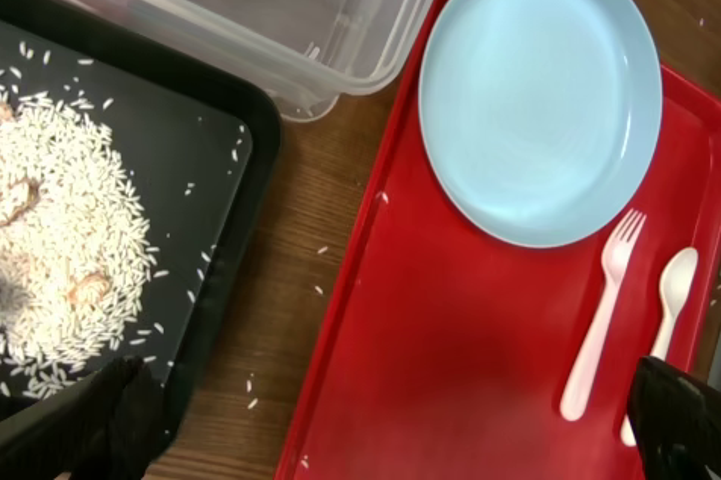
In the gripper's forward direction, the gap from the tips to the black tray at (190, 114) measures 18.2 centimetres.
In the gripper's forward direction, the gap from the tips to the white plastic fork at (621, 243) measures 24.5 centimetres.
The white plastic fork is positioned to the gripper's right.
The side-to-side move that centers the gripper on the black tray is 10.7 centimetres left.
